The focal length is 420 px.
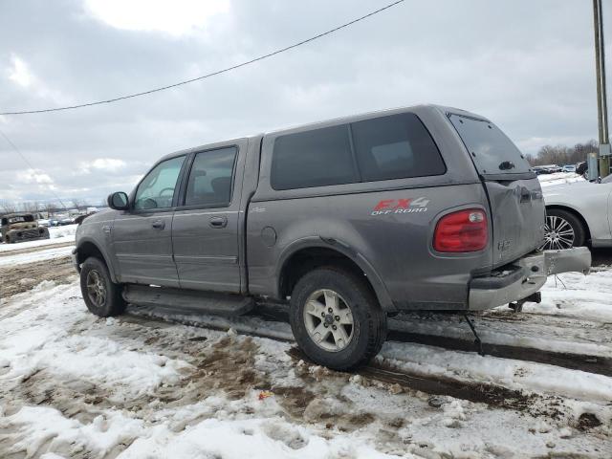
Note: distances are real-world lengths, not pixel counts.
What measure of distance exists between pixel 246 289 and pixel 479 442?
233cm

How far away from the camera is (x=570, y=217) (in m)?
6.34

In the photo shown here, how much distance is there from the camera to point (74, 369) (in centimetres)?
383

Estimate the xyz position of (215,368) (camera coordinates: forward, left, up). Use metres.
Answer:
(3.62, 0.77, -1.19)

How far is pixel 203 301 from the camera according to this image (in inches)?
175

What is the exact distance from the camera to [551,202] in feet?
21.0

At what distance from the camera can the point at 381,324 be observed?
3.23 meters

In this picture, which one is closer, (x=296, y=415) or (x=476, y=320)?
(x=296, y=415)

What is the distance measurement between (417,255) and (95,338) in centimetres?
370

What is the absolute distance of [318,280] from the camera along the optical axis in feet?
11.2

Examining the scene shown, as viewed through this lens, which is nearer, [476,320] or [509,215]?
[509,215]

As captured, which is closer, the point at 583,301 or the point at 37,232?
the point at 583,301

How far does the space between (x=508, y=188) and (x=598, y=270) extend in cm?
389

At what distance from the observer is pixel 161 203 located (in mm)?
4809

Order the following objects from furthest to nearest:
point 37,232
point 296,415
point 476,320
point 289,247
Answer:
point 37,232 > point 476,320 > point 289,247 > point 296,415

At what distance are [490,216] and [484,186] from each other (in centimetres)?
20

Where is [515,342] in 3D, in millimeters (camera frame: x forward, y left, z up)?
(3635, -1803, -973)

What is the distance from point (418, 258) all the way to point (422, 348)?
3.80ft

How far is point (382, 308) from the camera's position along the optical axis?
322 centimetres

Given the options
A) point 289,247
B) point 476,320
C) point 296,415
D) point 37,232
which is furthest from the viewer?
point 37,232

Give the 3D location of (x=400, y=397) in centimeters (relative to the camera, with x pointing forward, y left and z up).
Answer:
(293, -65, -116)

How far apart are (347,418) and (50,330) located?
4122mm

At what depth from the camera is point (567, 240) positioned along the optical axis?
6379 millimetres
